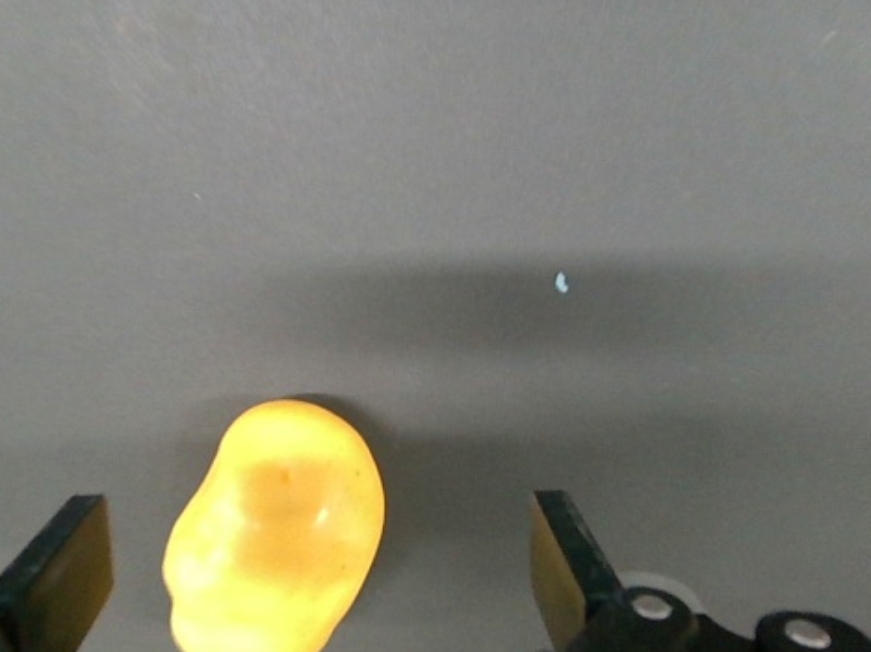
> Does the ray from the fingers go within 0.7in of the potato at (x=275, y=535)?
no
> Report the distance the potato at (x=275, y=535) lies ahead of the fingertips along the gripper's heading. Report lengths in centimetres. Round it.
5cm
